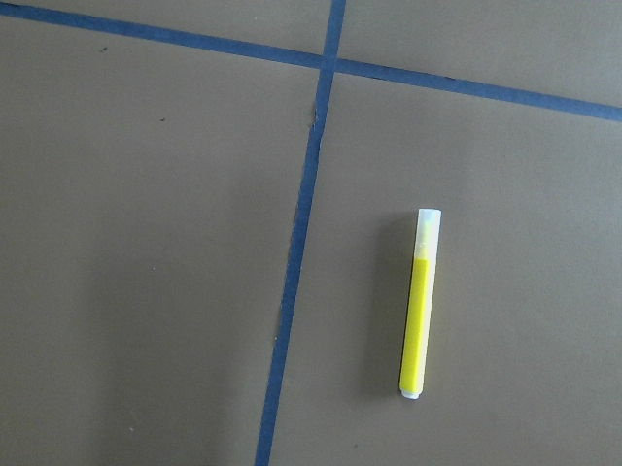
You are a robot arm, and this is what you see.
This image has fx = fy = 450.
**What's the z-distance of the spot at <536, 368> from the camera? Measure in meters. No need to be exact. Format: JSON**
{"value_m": 0.33}

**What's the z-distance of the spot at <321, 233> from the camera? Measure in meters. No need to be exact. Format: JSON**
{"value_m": 0.32}

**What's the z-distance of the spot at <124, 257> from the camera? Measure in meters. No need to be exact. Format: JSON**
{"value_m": 0.32}

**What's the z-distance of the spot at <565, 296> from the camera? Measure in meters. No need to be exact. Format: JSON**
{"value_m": 0.33}

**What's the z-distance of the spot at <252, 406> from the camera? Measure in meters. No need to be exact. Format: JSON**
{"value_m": 0.32}

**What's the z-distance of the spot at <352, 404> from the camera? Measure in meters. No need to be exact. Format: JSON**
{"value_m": 0.32}

